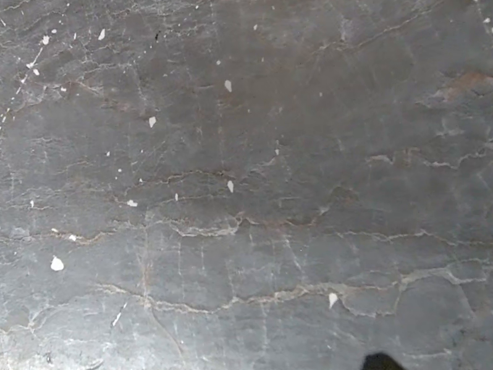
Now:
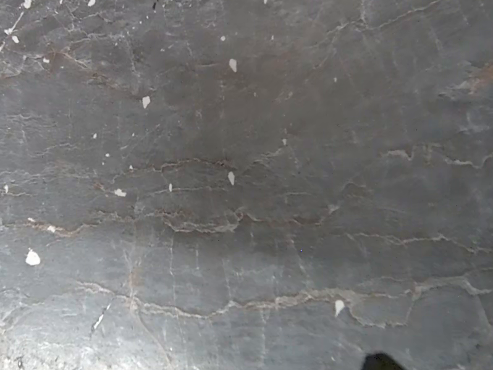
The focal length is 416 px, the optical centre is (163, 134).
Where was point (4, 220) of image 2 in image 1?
[31, 232]
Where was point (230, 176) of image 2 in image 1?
[229, 185]
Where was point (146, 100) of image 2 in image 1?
[152, 120]
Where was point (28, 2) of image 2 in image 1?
[46, 39]
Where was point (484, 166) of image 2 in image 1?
[460, 166]
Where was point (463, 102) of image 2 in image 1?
[438, 109]
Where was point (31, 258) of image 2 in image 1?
[56, 264]
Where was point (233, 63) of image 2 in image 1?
[228, 84]
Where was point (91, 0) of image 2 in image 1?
[101, 35]
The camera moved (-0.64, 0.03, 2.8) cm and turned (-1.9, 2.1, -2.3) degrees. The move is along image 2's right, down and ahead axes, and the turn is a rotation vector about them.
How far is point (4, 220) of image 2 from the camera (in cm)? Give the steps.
Match in image 1: (31, 232)
Lens distortion: small, but non-square pixels can throw off triangulation
Depth: about 22.1 cm
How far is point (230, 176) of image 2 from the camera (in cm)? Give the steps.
Match in image 1: (229, 185)
Lens distortion: small
With the camera's turn undone = (229, 185) rotated by (1.9, -2.1, 2.3) degrees = (211, 173)
Parallax in x = 211 - 230 = -19 px
Pixels from centre = 211 - 163 = 48 px
Depth = (focal length * move right - pixels from centre * move ahead) / parallax = (416 * (-0.64) - 48 * 2.8) / (-19) = (-266.24 - 134.4) / (-19) = -400.64 / (-19) = 21.1 cm
